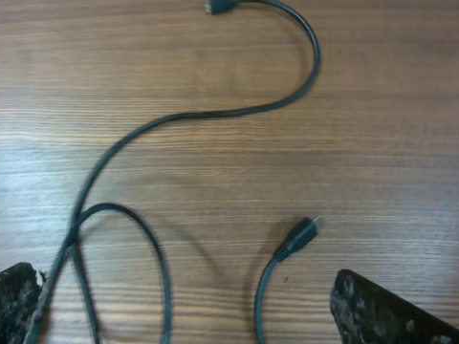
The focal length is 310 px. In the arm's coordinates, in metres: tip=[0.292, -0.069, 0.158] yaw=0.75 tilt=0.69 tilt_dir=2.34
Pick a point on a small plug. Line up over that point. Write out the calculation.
Small plug: pixel (304, 232)
Going straight down, the gripper lands at: (190, 259)
Gap right in the image ≈ 0.093 m
Gap up in the image ≈ 0.022 m
Image right, in the arm's axes = (cos(yaw), sin(yaw)) = (cos(0.75), sin(0.75)) = (0.732, 0.682)
Image up, in the arm's axes = (-sin(yaw), cos(yaw)) = (-0.682, 0.732)
Move = gap right × image right + gap up × image up = 0.093 × (0.732, 0.682) + 0.022 × (-0.682, 0.732) = (0.053, 0.080) m
Goal = tip + move = (0.292, -0.069) + (0.053, 0.080) = (0.345, 0.011) m
Distance to move = √(0.053² + 0.080²) = 0.096 m
Lined up already (within 0.02 m)? 0.096 ≥ 0.02, so no
